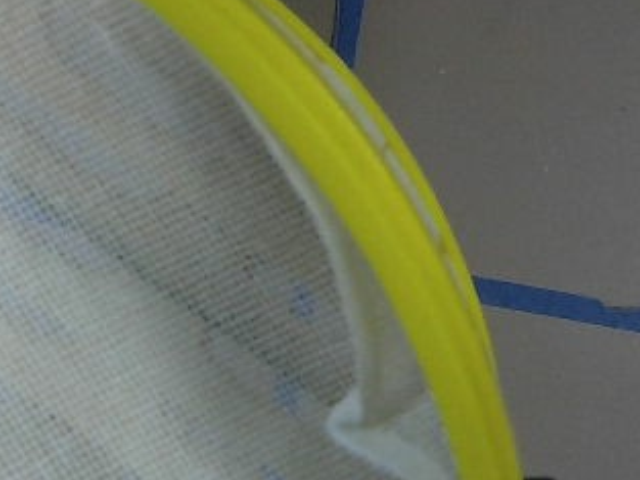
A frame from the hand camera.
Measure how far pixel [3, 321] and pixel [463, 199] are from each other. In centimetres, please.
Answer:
19.9
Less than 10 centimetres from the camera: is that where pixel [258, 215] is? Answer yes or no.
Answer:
No
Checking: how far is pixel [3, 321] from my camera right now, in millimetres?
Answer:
167
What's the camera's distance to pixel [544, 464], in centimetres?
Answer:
35.7
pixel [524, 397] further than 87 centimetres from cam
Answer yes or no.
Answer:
No
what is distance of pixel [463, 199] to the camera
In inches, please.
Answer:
13.2
